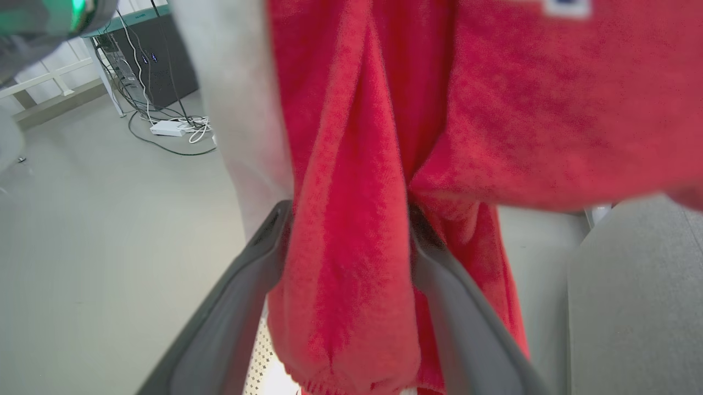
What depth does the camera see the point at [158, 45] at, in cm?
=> ~137 cm
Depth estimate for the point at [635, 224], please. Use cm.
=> ~33 cm
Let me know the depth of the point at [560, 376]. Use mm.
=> ~449 mm
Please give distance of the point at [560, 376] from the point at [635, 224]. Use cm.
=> ~31 cm
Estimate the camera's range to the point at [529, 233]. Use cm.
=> ~68 cm
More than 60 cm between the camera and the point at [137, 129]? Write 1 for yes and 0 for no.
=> 1
